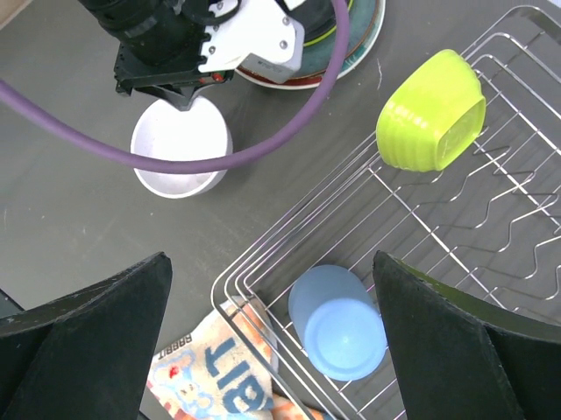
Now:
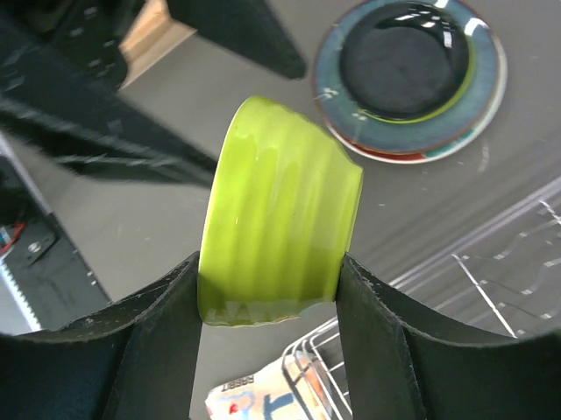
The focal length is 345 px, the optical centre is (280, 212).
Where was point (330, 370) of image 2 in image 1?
[268, 306]
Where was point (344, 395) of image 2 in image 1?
[285, 327]
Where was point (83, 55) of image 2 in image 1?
out of view
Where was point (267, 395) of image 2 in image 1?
[208, 348]
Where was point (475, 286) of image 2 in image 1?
[390, 196]
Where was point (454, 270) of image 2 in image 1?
[373, 185]
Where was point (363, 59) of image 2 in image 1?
out of view
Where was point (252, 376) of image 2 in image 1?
[189, 335]
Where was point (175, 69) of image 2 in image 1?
[44, 22]
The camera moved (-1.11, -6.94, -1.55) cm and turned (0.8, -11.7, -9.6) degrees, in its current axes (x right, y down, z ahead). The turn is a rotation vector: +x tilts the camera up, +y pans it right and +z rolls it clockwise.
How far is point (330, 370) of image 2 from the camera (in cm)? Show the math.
In image 1: (268, 306)
Lens distortion: small
With the camera's turn undone = (268, 306) rotated by (-0.8, 11.7, 9.6) degrees = (322, 315)
Shift in y = 315 − 370 = -55 px
Pixels from centre = 315 − 212 = 103 px
Depth = (focal length × move down − pixels from centre × move ahead) / shift = (345 × (-6.94) − 103 × (-1.55)) / (-55) = (-2394.3 − (-159.65)) / (-55) = -2234.65 / (-55) = 40.6 cm
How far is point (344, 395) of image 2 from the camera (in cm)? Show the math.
In image 1: (285, 327)
Lens distortion: small
With the camera's turn undone = (285, 327) rotated by (-0.8, 11.7, 9.6) degrees = (336, 340)
Shift in y = 340 − 395 = -55 px
Pixels from centre = 340 − 212 = 128 px
Depth = (focal length × move down − pixels from centre × move ahead) / shift = (345 × (-6.94) − 128 × (-1.55)) / (-55) = (-2394.3 − (-198.4)) / (-55) = -2195.9 / (-55) = 39.9 cm
